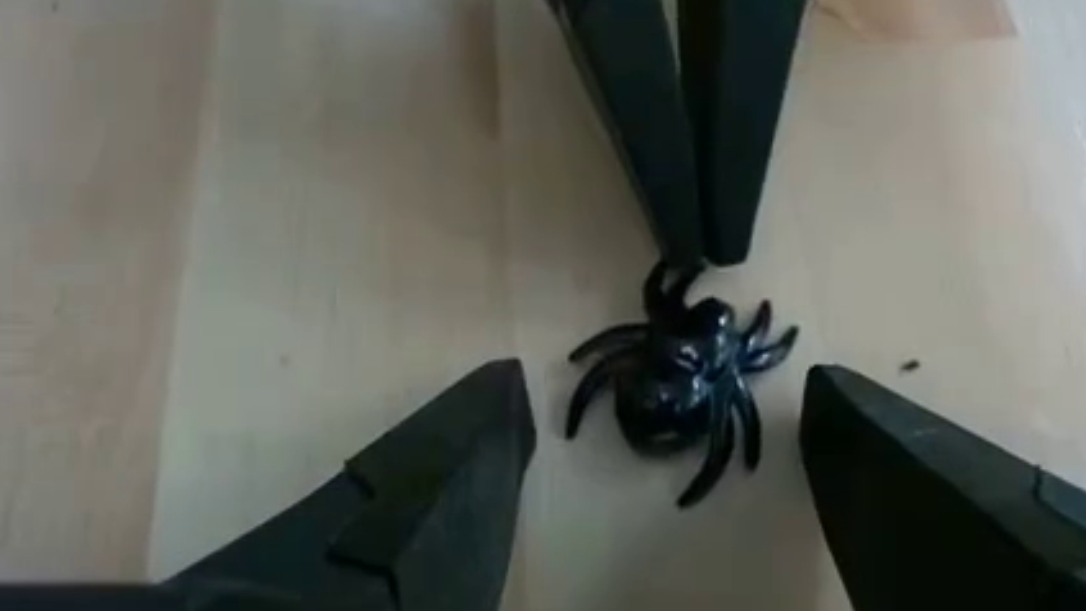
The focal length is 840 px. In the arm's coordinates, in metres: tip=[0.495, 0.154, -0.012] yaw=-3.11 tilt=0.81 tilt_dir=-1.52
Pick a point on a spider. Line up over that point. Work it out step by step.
Spider: at (679, 360)
Going straight down, the gripper lands at: (681, 416)
Offset right in the image ≈ -0.001 m
Offset up in the image ≈ 0.003 m
Image right, in the arm's axes = (cos(yaw), sin(yaw)) = (cos(-3.11), sin(-3.11)) = (-1.000, -0.032)
Image up, in the arm's axes = (-sin(yaw), cos(yaw)) = (0.032, -1.000)
Move = offset right * image right + offset up * image up = -0.001 * (-1.000, -0.032) + 0.003 * (0.032, -1.000) = (0.001, -0.003) m
New position = tip + move = (0.495, 0.154) + (0.001, -0.003) = (0.496, 0.151) m
Length of the move = sqrt(0.001^2 + (-0.003)^2) = 0.003 m
Lined up already (within 0.02 m)? 0.003 < 0.02, so yes
